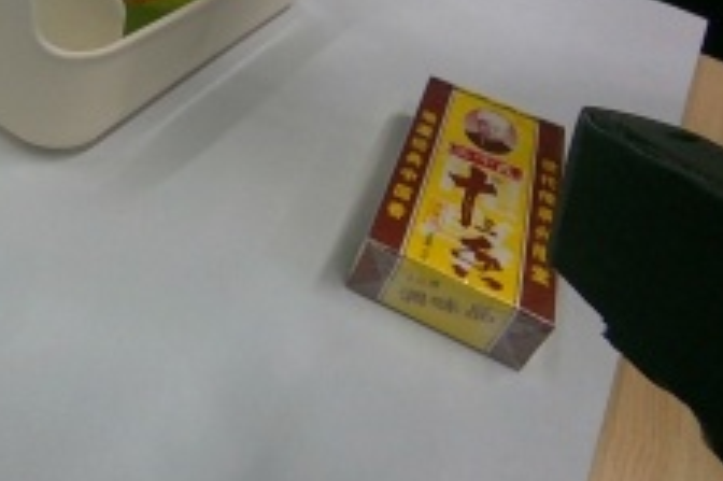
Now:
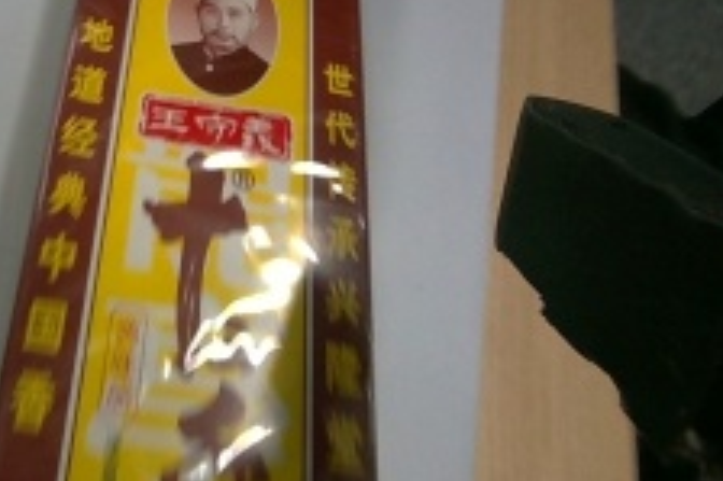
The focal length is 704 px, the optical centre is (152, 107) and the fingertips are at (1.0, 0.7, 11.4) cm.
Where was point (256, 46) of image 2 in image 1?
[507, 142]
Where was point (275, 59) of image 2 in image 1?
[516, 149]
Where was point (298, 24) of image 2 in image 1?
[530, 142]
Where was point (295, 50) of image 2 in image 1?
[527, 149]
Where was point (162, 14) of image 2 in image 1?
[461, 120]
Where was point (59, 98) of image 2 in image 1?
[407, 133]
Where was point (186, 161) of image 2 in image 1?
[469, 165]
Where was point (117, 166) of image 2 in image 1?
[436, 157]
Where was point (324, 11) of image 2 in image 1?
[544, 142]
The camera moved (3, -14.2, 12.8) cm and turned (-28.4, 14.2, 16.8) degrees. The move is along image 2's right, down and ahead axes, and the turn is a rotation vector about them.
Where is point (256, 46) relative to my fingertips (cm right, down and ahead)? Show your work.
In image 1: (507, 142)
Lens distortion: small
Without the rotation = (507, 142) rotated by (28.4, -14.2, -16.8) degrees = (282, -301)
Shift in y = -301 - 46 = -347 px
Pixels from centre = -301 - 107 = -408 px
Depth = (focal length × move down - pixels from centre × move ahead) / shift = (704 × (-14.2) - (-408) × 12.8) / (-347) = (-9996.8 - (-5222.4)) / (-347) = -4774.4 / (-347) = 13.8 cm
Right of the camera = (x - centre x) × depth / focal length = (256 - 152) × 13.8 / 704 = 2.0 cm
Down from the camera = (y - centre y) × depth / focal length = (46 - 107) × 13.8 / 704 = -1.2 cm
From the fingertips = (right, down, depth) - fingertips = (2.0, -1.2, 13.8) - (1.0, 0.7, 11.4) = (1.0, -1.9, 2.4) cm
Is that point where the fingertips would close? no
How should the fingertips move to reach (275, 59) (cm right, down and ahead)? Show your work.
In image 1: (516, 149)
Lens distortion: small
Without the rotation = (516, 149) rotated by (28.4, -14.2, -16.8) degrees = (291, -295)
Shift in y = -295 - 59 = -354 px
Pixels from centre = -295 - 107 = -402 px
Depth = (focal length × move down - pixels from centre × move ahead) / shift = (704 × (-14.2) - (-402) × 12.8) / (-354) = (-9996.8 - (-5145.6)) / (-354) = -4851.2 / (-354) = 13.7 cm
Right of the camera = (x - centre x) × depth / focal length = (275 - 152) × 13.7 / 704 = 2.4 cm
Down from the camera = (y - centre y) × depth / focal length = (59 - 107) × 13.7 / 704 = -0.9 cm
From the fingertips = (right, down, depth) - fingertips = (2.4, -0.9, 13.7) - (1.0, 0.7, 11.4) = (1.4, -1.6, 2.3) cm
Is that point where the fingertips would close? no
